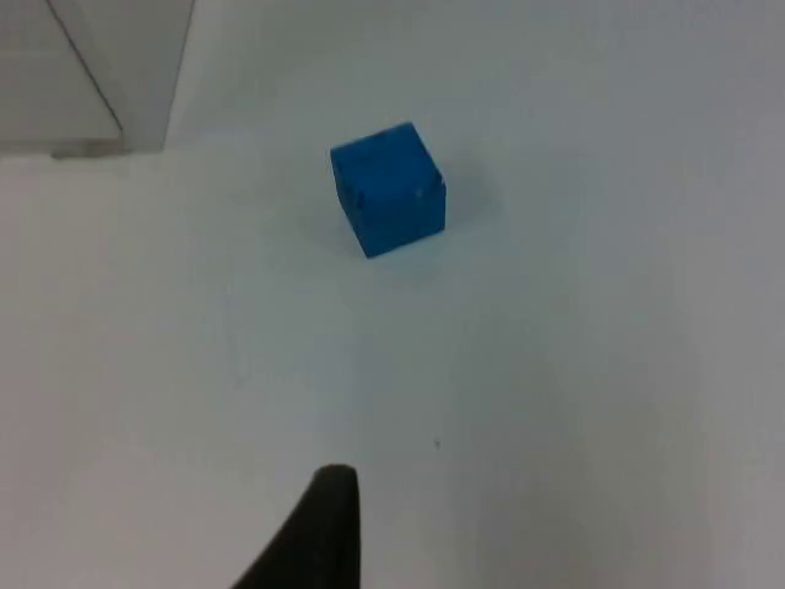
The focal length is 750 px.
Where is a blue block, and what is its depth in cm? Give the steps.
Position in the image: (386, 188)
Edge pixels: (370, 134), (411, 242)
Span in the image = sqrt((411 - 370)^2 + (242 - 134)^2) = 116 px
Physical span ≈ 6.5 cm
Depth = focal length * physical span / span in the image = 750 * 6.5 / 116 = 42.0 cm
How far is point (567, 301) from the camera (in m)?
0.419
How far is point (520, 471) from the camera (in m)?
0.375
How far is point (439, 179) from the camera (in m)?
0.402
